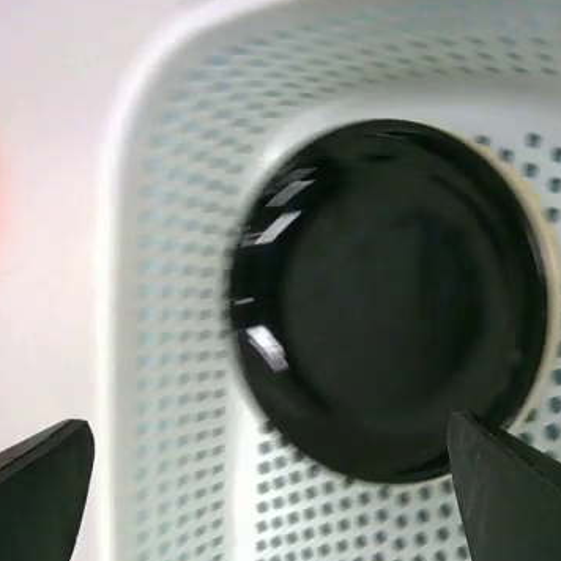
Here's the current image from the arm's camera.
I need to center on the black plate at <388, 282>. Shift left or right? right
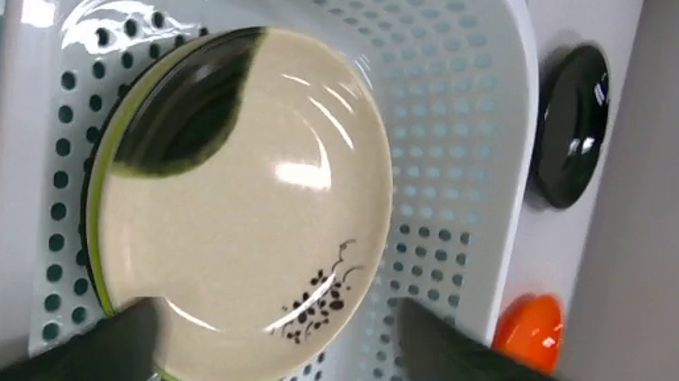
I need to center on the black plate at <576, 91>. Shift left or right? right
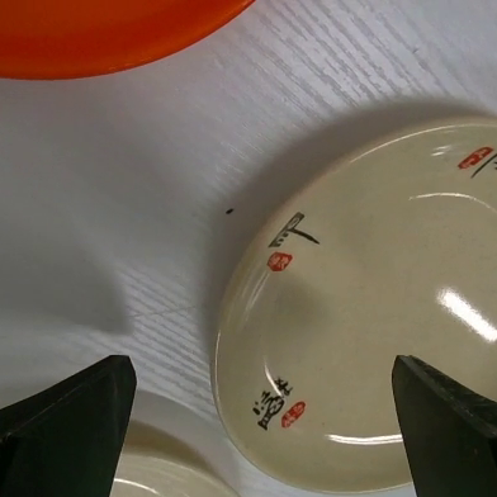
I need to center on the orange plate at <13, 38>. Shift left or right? left
